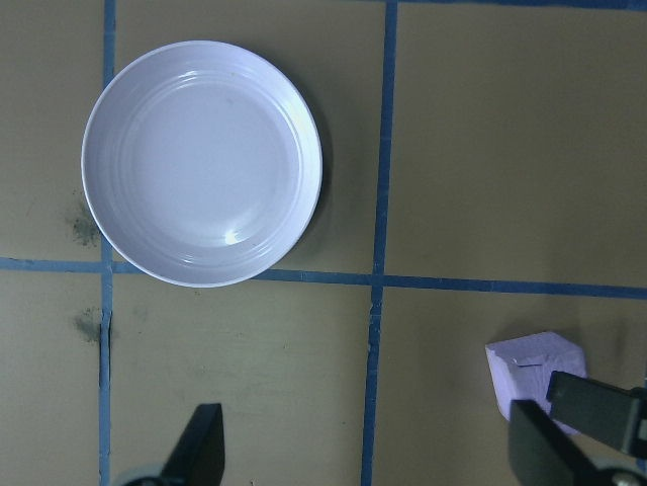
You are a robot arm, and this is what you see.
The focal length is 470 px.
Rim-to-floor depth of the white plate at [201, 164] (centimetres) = 2.2 cm
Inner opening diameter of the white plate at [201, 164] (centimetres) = 19.0 cm
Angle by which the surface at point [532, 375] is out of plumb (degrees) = 86 deg
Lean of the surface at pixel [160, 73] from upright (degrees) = 51 deg
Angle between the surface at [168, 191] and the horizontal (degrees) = 2 deg
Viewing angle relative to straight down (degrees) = 5 deg
